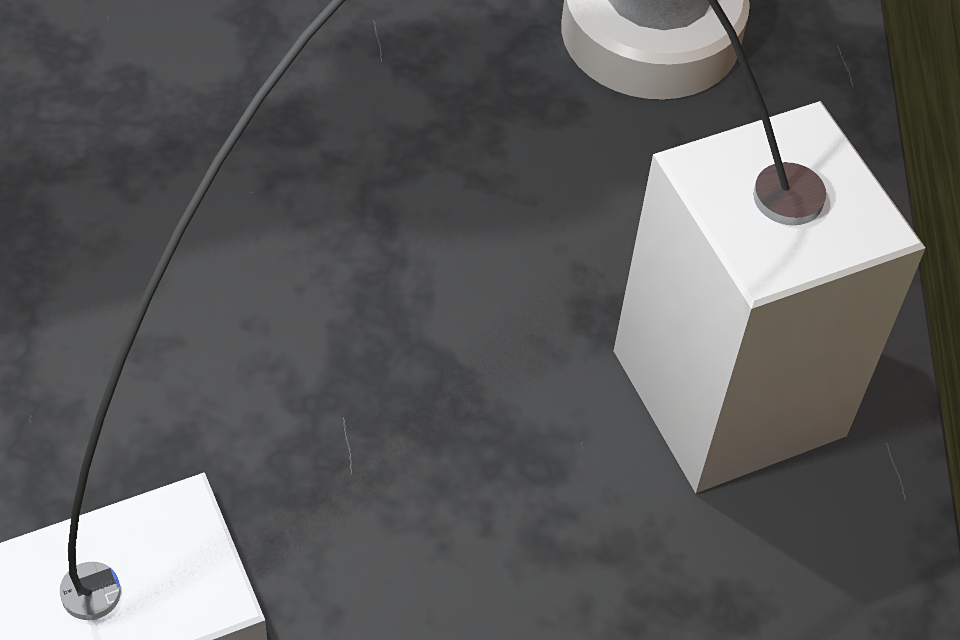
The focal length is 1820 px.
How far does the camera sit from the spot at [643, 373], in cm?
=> 84.5
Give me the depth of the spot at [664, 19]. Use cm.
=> 94.5
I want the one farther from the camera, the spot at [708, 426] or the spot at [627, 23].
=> spot at [627, 23]
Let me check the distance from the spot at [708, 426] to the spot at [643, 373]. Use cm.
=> 6.3
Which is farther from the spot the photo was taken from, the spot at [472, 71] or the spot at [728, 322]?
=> spot at [472, 71]
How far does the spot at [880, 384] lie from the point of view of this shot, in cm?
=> 87.3
